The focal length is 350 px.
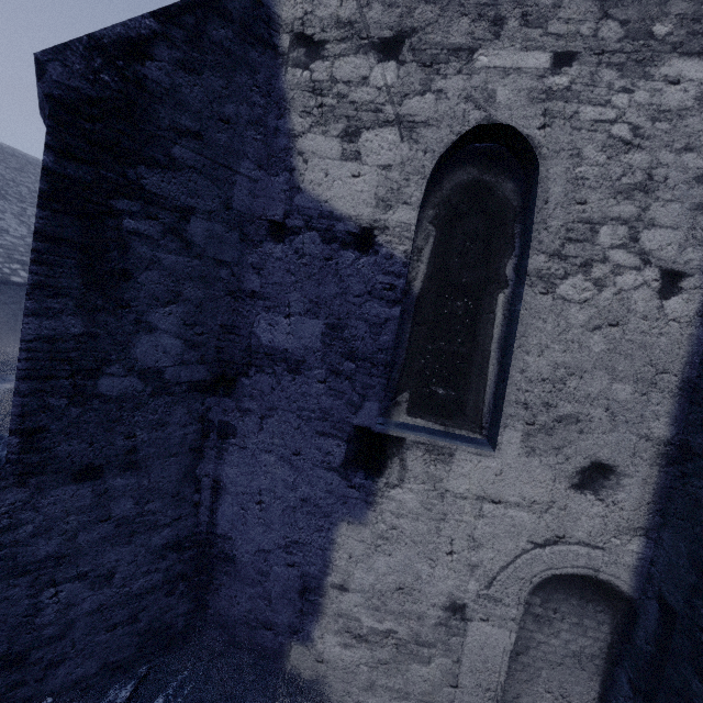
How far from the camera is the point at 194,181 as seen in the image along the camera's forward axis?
9.13ft

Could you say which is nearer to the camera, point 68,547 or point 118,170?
point 118,170

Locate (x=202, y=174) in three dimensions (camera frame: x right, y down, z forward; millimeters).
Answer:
(-1188, -1415, 2805)

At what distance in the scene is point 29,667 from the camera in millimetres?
2689

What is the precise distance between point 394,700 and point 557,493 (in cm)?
247

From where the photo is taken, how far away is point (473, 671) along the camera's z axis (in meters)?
3.13

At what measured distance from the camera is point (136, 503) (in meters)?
2.99

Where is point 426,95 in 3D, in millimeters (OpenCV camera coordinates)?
(605, -2061, 2824)

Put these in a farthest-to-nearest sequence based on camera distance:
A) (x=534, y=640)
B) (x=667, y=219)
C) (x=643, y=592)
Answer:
1. (x=534, y=640)
2. (x=643, y=592)
3. (x=667, y=219)

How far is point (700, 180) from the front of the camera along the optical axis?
2582mm

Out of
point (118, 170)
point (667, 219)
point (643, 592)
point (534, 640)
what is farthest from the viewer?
point (534, 640)

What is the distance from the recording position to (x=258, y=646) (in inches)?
136

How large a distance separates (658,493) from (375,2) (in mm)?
4532

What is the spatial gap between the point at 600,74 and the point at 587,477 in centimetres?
311

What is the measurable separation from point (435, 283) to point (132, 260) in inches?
98.1

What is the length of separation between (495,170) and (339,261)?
1.59 m

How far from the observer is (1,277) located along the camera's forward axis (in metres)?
12.5

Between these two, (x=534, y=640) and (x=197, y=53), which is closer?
(x=197, y=53)

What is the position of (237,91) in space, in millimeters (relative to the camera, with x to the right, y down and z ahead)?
(-919, -2100, 2842)

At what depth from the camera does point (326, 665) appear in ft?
11.0

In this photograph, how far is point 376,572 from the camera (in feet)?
10.5

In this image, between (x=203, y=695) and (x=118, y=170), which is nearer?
(x=118, y=170)

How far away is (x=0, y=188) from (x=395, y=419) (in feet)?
69.4
